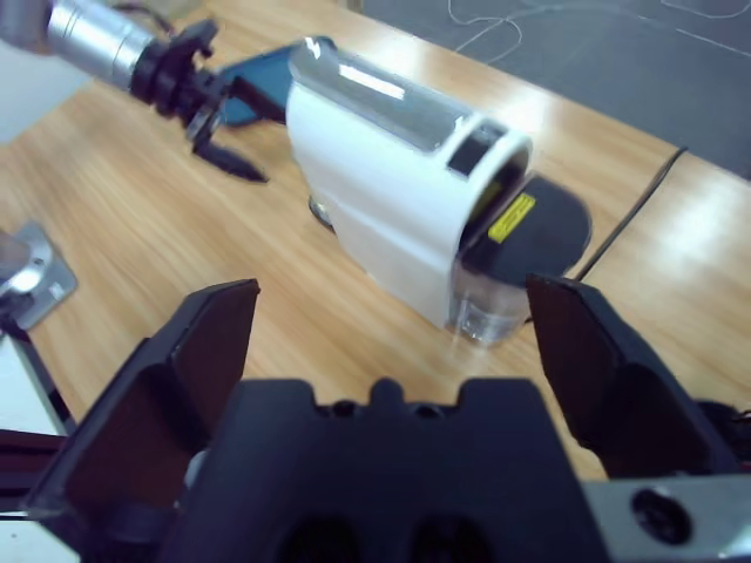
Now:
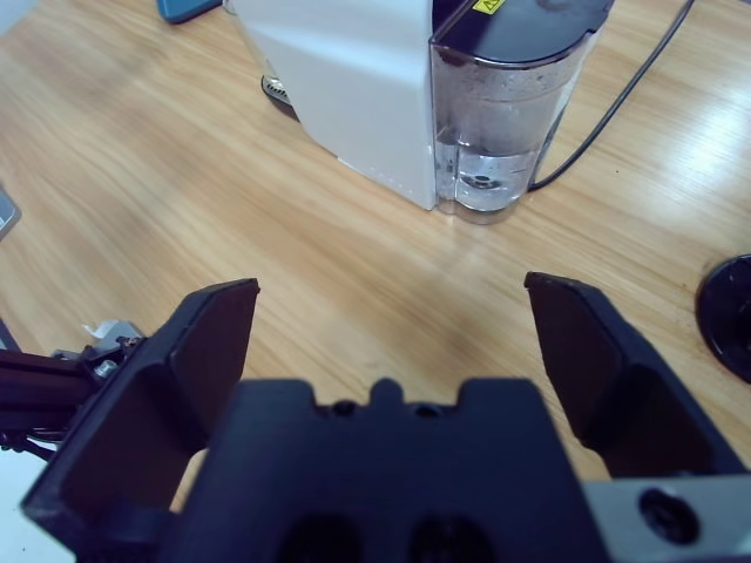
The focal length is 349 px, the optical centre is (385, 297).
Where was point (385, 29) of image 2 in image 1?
[424, 239]
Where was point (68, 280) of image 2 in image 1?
[121, 354]
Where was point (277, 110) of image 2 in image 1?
[319, 224]
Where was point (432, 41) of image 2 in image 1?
[457, 256]
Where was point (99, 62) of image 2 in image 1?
[161, 151]
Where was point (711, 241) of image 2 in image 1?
hidden
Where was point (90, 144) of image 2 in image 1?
[150, 228]
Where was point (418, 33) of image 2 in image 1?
[448, 251]
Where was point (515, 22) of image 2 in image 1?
[517, 251]
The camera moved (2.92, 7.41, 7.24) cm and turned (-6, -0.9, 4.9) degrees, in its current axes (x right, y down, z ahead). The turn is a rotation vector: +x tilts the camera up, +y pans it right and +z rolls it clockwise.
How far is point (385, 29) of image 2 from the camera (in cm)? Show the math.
Same point in image 1: (424, 239)
Lens distortion: small
Corrected for the turn = (424, 239) rotated by (6, 0.9, -4.9) degrees = (424, 197)
Disparity in y = 197 − 29 = 168 px
Pixels from centre = 197 − 297 = -100 px
Depth = (focal length × move down − pixels from centre × move ahead) ÷ disparity = (349 × 7.41 − (-100) × 7.24) ÷ 168 = (2586.09 − (-724)) ÷ 168 = 3310.09 ÷ 168 = 19.7 cm
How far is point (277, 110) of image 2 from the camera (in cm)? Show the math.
Same point in image 1: (319, 224)
Lens distortion: small
Corrected for the turn = (319, 224) rotated by (6, 0.9, -4.9) degrees = (315, 191)
Disparity in y = 191 − 110 = 81 px
Pixels from centre = 191 − 297 = -106 px
Depth = (focal length × move down − pixels from centre × move ahead) ÷ disparity = (349 × 7.41 − (-106) × 7.24) ÷ 81 = (2586.09 − (-767.44)) ÷ 81 = 3353.53 ÷ 81 = 41.4 cm
